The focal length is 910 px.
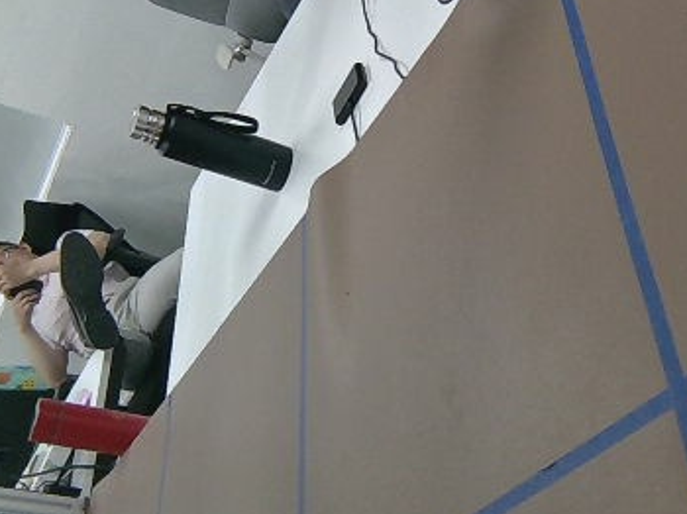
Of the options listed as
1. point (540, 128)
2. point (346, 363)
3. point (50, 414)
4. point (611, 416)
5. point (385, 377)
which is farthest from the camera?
point (50, 414)

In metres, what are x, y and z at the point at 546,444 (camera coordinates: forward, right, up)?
(0.473, 0.107, -0.099)

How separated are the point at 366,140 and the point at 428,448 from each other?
1.074 feet

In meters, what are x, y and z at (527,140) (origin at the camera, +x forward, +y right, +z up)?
(0.567, 0.117, 0.074)

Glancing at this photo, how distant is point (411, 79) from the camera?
0.757m

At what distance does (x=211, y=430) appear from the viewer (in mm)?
1002

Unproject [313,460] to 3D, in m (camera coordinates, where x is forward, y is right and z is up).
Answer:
(0.741, -0.024, -0.164)

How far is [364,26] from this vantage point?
3.995ft

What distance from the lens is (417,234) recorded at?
2.214ft

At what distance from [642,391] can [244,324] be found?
0.627 m

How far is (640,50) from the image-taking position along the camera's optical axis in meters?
0.483

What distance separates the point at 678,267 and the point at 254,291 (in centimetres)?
63.4

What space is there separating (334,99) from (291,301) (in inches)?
16.34

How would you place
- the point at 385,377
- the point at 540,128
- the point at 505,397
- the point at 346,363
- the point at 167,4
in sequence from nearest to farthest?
the point at 505,397
the point at 540,128
the point at 385,377
the point at 346,363
the point at 167,4

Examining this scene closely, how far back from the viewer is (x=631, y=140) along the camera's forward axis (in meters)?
0.472

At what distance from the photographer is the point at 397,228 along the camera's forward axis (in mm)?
706

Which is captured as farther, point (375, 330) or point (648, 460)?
point (375, 330)

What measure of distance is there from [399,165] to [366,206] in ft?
0.183

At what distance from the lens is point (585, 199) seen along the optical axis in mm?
496

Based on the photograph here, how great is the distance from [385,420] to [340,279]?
6.87 inches

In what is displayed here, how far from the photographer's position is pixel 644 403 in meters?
0.413

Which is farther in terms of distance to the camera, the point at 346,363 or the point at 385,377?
the point at 346,363
